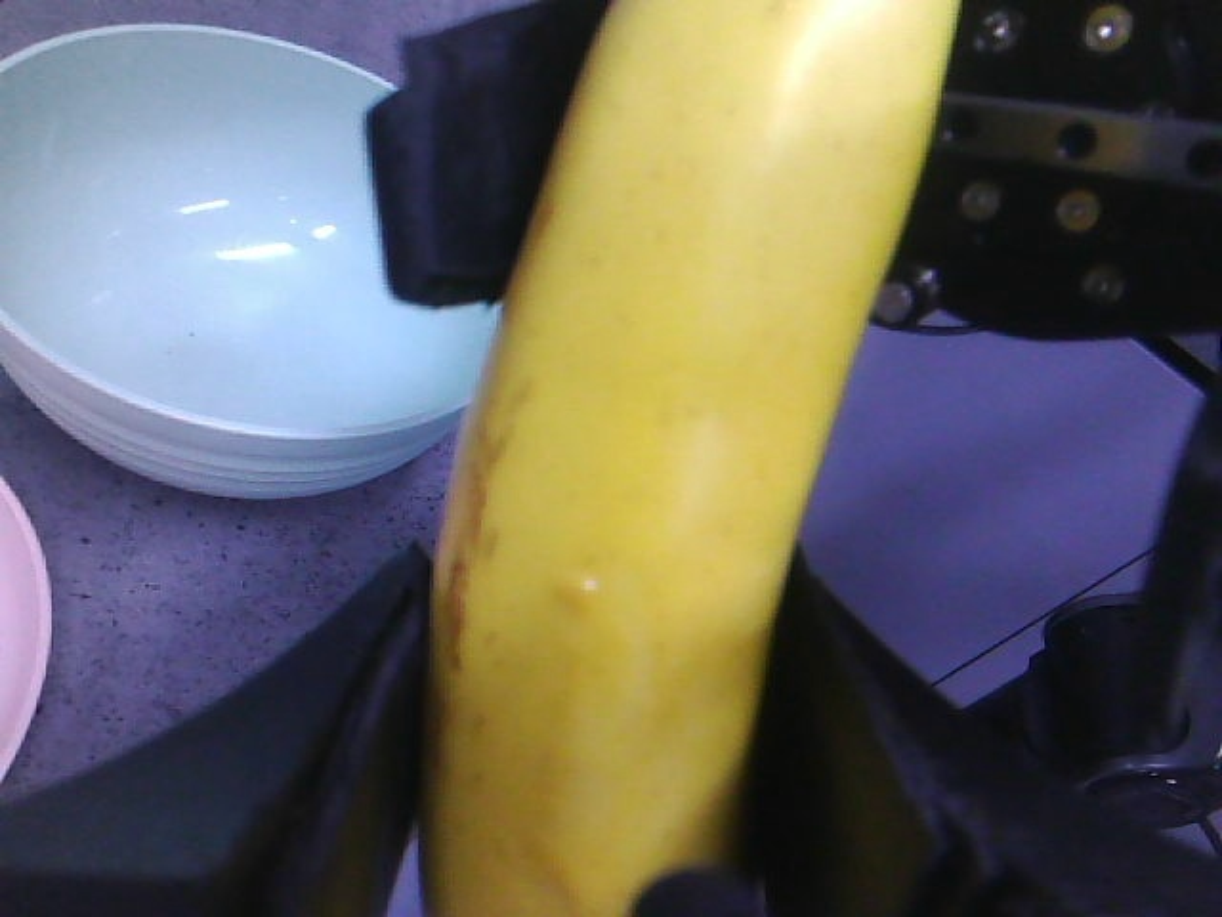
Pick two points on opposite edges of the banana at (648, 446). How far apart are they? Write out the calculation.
Physical size ≈ 3.7 cm
Edge pixels: (476, 400), (808, 489)
Size in the image = √((808 − 476)² + (489 − 400)²) = 344 px
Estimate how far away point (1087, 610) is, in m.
0.470
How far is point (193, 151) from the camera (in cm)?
38.8
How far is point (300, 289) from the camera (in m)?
0.415
